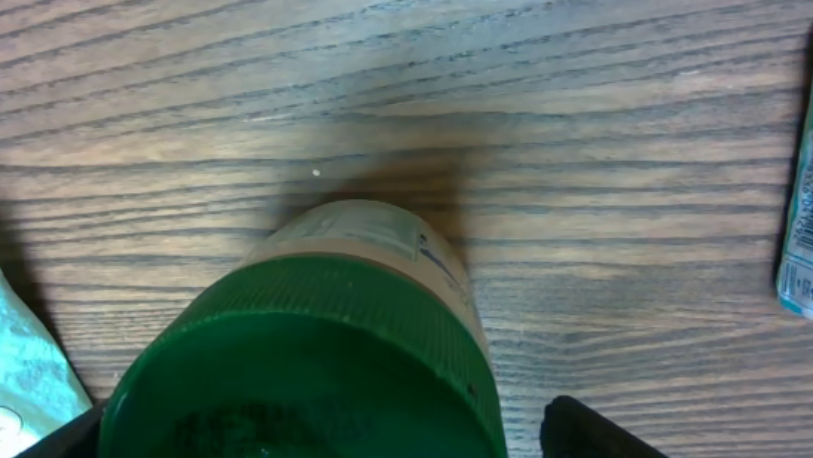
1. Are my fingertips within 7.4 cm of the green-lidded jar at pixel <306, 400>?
Yes
